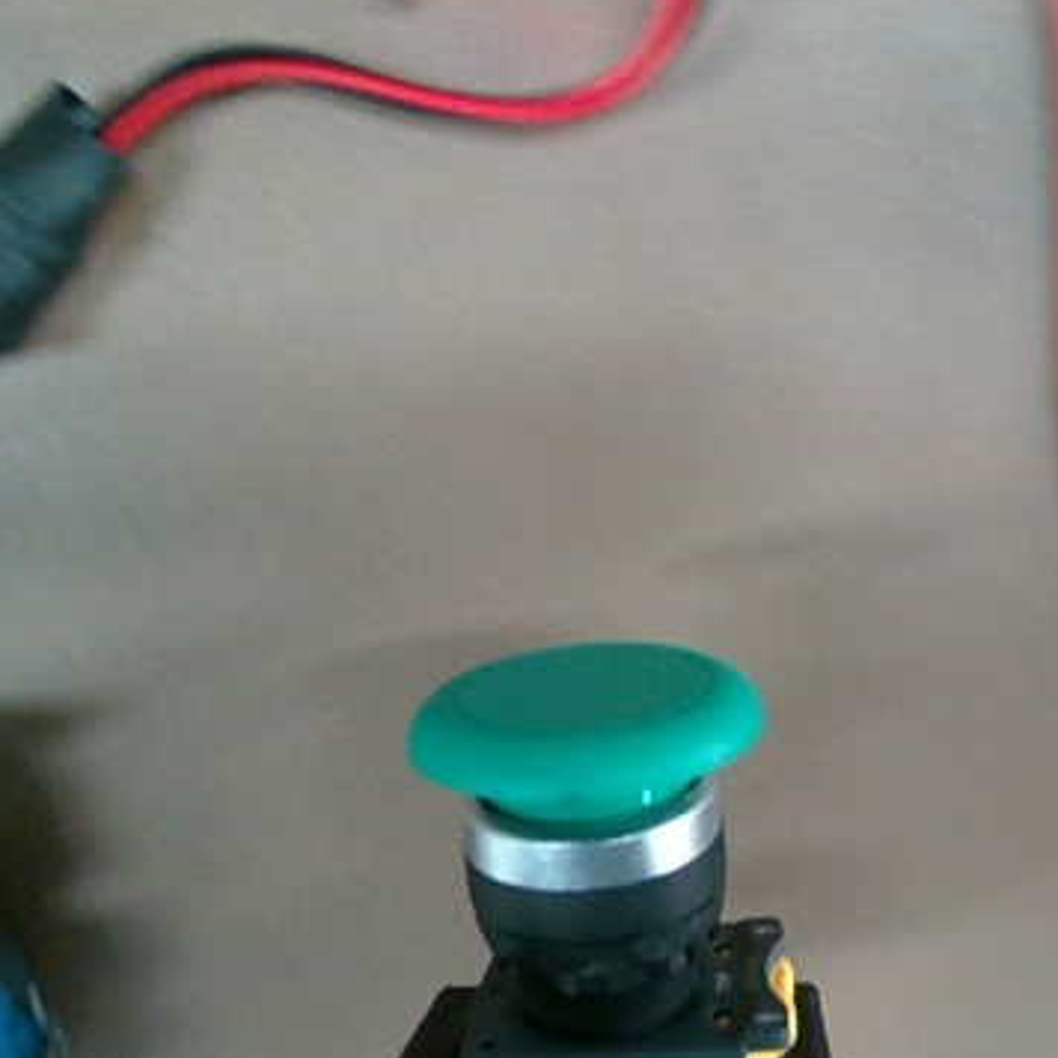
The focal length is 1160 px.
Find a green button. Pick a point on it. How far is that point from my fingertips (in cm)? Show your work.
Where the fingertips would meet: at (626, 1048), depth ≈ 16.4 cm
Green button: at (581, 735), depth ≈ 12.6 cm
Forward = object depth − fingertip depth = 12.6 − 16.4 = -3.8 cm
Right of the fingertips ≈ -0.2 cm
Down from the fingertips ≈ -4.9 cm
Distance = √(forward² + right² + down²) = √((-3.8)² + (-0.2)² + (-4.9)²) = 6.2 cm
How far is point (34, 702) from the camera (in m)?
0.184
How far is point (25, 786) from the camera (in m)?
0.188
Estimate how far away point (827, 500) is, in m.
0.183
